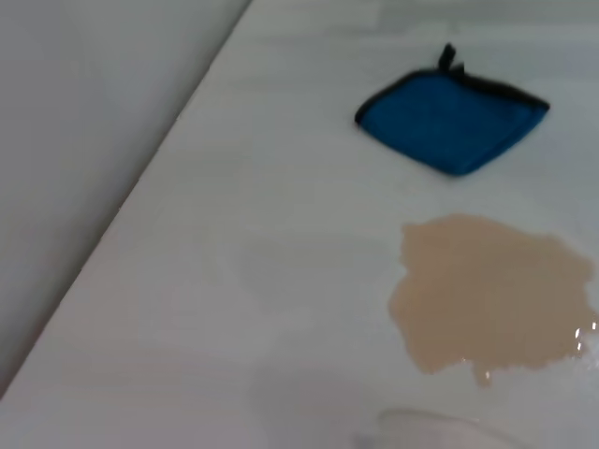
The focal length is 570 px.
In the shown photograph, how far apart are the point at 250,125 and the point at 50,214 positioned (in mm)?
194

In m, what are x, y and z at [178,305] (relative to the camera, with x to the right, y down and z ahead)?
(-0.081, 0.056, 0.403)

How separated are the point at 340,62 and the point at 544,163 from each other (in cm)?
23.0

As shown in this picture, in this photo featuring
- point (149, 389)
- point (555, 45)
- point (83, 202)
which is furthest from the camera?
point (555, 45)

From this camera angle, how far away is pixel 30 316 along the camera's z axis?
1.384 feet

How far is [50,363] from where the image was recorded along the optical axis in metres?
0.39

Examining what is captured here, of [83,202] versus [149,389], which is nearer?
[149,389]

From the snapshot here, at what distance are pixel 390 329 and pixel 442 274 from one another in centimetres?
5.6

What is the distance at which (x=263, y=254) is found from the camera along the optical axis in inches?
16.62

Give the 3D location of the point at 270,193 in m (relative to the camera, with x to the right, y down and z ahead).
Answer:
(-0.019, -0.028, 0.465)

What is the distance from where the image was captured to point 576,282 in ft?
1.21

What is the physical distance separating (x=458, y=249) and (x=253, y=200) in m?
0.17

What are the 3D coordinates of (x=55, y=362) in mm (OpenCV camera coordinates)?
(-160, 91, 388)

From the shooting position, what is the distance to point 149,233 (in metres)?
0.46

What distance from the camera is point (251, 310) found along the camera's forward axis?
15.40 inches

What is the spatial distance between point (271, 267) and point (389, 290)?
0.09 m

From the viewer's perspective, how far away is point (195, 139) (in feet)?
1.73

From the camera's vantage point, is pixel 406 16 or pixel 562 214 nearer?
pixel 562 214

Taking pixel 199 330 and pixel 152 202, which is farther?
pixel 152 202

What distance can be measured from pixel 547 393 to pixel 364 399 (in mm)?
102

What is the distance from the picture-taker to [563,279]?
37.1 cm

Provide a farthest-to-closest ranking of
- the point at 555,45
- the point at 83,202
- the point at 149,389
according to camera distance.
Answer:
1. the point at 555,45
2. the point at 83,202
3. the point at 149,389

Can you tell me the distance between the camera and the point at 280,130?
0.52 m
